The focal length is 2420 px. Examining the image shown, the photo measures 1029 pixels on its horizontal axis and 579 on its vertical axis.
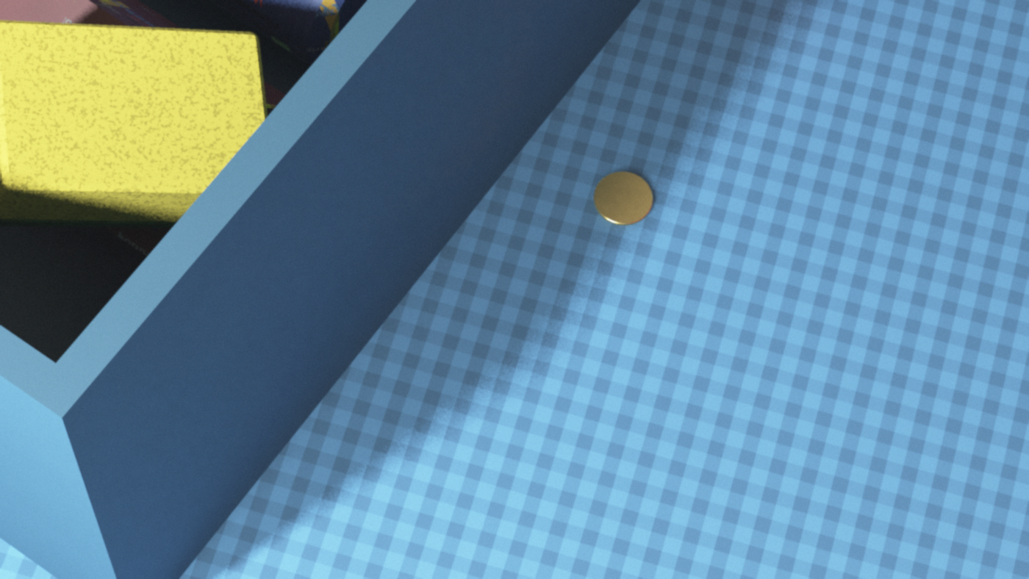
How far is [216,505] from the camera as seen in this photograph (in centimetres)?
92.6

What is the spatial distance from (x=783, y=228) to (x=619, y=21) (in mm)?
117

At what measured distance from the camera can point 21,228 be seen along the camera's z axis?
99.6 centimetres

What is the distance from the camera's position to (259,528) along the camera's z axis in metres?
0.949

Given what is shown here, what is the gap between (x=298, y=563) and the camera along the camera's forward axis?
943 millimetres

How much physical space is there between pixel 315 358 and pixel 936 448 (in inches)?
9.97

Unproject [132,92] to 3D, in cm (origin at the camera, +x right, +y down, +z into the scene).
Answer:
(-13.8, -7.1, 87.6)

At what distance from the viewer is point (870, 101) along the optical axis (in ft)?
3.419

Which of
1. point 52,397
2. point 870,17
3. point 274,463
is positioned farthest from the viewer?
point 870,17

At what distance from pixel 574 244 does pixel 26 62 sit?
9.98 inches

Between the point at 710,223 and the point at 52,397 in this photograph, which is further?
the point at 710,223

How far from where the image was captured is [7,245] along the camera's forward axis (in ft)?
3.257

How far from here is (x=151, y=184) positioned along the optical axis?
86.7 cm

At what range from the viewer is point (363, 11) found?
0.795 meters

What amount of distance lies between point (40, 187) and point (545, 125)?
0.842ft

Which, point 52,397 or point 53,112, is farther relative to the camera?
point 53,112

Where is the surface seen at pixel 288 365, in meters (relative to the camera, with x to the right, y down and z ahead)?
(-0.084, 0.028, 0.905)
